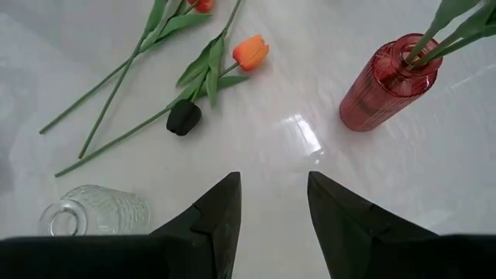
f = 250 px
### Distance the end effector must still advance to draw even with the orange tulip seen at (250,53)? (in cm) Tell me briefly.
23.1 centimeters or so.

### Distance the end effector must still advance to draw even with the black tulip seen at (184,116)? (in cm) Tell me briefly.
19.1 centimeters or so.

### Distance the end effector must still advance to draw even with the leaf seen at (218,47)? (in cm) Tell me briefly.
25.5 centimeters or so.

### Distance the end effector must still advance to draw even with the red vase? (in cm) Tell me briefly.
11.2 centimeters or so.

### The leaf seen at (218,47) left of the gripper? (yes/no)
yes

### Is the target, the orange tulip seen at (250,53), left or right of where the fingers are? Tell me briefly.
I'm going with left.

### Is the black tulip seen at (184,116) leftward or rightward of the gripper? Tell me briefly.
Should be left.

### For the hand to aim right at the orange tulip seen at (250,53), up or down according to its camera? Answer in a sentence.
Head up to aim at the orange tulip seen at (250,53).

